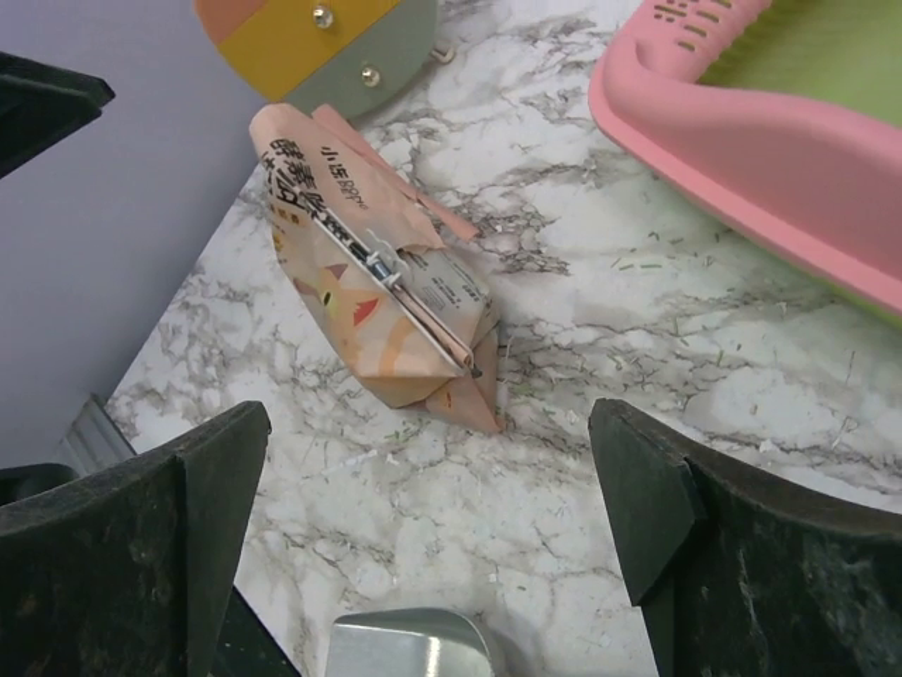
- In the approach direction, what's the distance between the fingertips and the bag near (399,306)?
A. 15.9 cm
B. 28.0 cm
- A
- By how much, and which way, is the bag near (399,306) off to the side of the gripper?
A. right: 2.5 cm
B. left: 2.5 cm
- B
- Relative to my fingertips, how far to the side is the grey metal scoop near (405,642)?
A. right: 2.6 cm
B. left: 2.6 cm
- B
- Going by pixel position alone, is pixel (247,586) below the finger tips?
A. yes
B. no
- A
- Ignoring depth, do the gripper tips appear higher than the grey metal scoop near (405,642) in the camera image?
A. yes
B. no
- A
